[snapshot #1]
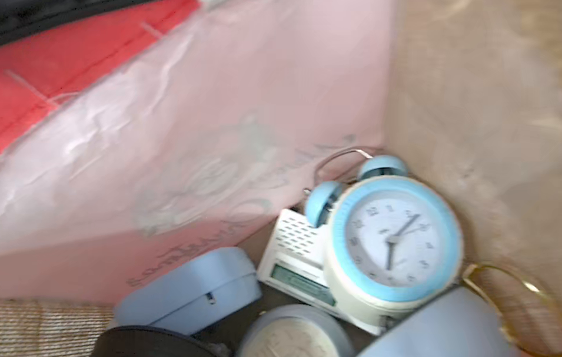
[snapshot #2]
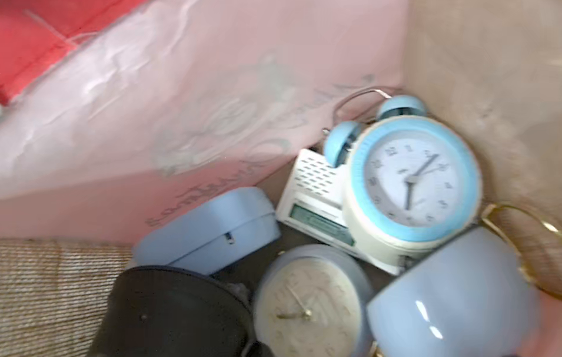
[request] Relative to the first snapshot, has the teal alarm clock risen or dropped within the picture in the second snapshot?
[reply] risen
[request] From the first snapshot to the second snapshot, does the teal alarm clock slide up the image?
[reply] yes
